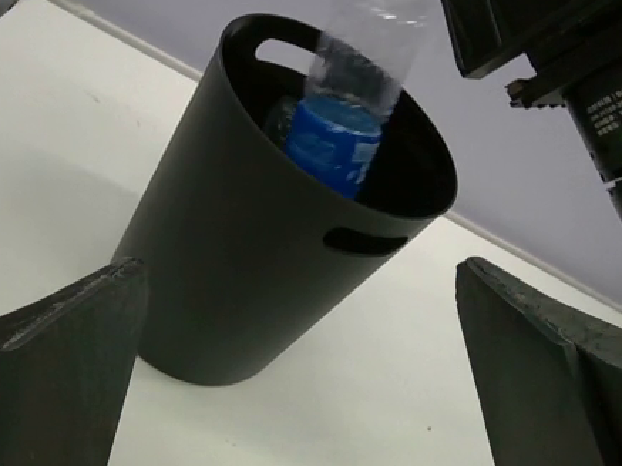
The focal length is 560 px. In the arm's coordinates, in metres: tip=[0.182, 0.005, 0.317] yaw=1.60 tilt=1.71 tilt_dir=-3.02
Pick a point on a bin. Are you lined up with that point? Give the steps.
Bin: pixel (228, 270)
Where the gripper would land if it went straight down: below the picture
Error right in the picture ≈ 0.036 m
Error up in the picture ≈ 0.148 m
Picture right, in the arm's axes = (cos(yaw), sin(yaw)) = (cos(1.60), sin(1.60)) = (-0.029, 1.000)
Picture up, in the arm's axes = (-sin(yaw), cos(yaw)) = (-1.000, -0.029)
Move = error right × picture right + error up × picture up = 0.036 × (-0.029, 1.000) + 0.148 × (-1.000, -0.029) = (-0.149, 0.032) m
Goal = tip + move = (0.182, 0.005) + (-0.149, 0.032) = (0.033, 0.037) m
Length of the move = √((-0.149)² + 0.032²) = 0.152 m
Lined up (within 0.02 m)? 0.152 ≥ 0.02, so no
